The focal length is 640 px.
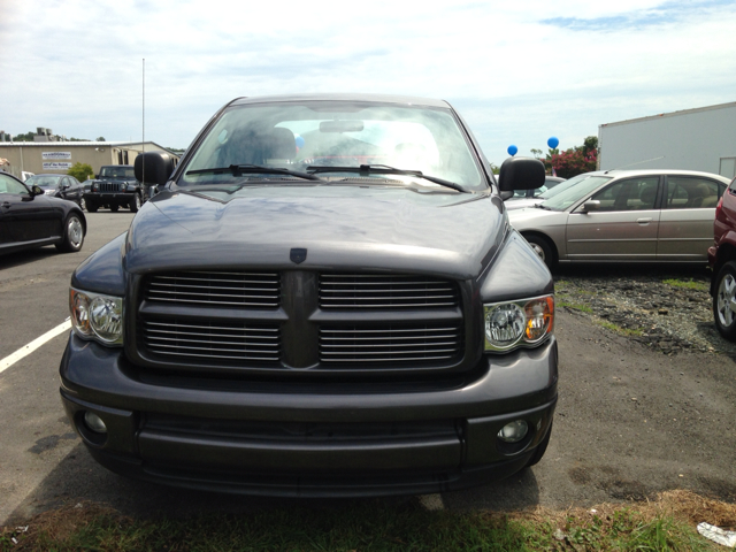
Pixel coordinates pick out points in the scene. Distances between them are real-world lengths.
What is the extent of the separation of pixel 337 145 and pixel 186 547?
7.15 feet

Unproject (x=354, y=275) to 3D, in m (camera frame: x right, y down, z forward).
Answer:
(-0.05, 0.00, 2.22)

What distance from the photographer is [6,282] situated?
26.9 feet

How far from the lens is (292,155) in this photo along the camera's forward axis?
3.47 meters

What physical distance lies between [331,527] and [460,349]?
956 millimetres

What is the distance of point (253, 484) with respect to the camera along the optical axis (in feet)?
7.30

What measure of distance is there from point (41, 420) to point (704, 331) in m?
5.58

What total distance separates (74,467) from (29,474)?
0.64ft

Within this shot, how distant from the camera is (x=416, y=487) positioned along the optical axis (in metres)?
2.23

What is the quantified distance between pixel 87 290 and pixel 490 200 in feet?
6.07

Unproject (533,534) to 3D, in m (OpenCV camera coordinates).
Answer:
(0.66, 1.04, 2.56)

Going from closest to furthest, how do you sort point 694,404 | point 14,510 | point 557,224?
point 14,510 → point 694,404 → point 557,224

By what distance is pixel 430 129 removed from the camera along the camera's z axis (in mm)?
3705

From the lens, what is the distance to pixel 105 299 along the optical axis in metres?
2.39

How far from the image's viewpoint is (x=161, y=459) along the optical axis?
2215 millimetres

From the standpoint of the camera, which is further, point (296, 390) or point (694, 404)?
point (694, 404)

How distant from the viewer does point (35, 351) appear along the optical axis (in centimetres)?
506

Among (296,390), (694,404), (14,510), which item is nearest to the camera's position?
(296,390)

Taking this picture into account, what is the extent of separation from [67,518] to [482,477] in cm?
170

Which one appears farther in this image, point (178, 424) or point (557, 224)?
point (557, 224)

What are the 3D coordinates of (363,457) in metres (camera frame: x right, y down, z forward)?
(-0.01, 0.61, 2.13)

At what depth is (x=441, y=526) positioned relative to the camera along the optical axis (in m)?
2.58

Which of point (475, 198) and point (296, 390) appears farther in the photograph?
point (475, 198)
